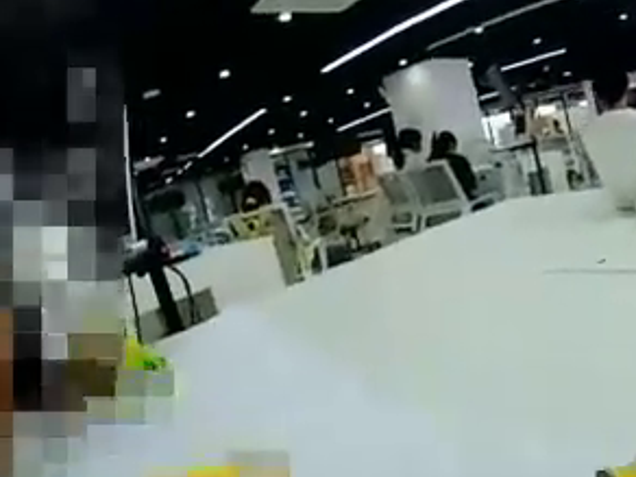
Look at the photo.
lens-to-pixel (602, 301) distance = 31.3 centimetres
lens-to-pixel (508, 208) distance = 99.0 centimetres
lens-to-pixel (338, 334) distance = 44.7 centimetres
lens-to-pixel (271, 144) distance = 527.0 centimetres
lens-to-pixel (360, 380) distance = 32.5 centimetres
lens-to-pixel (556, 203) distance = 88.3 centimetres
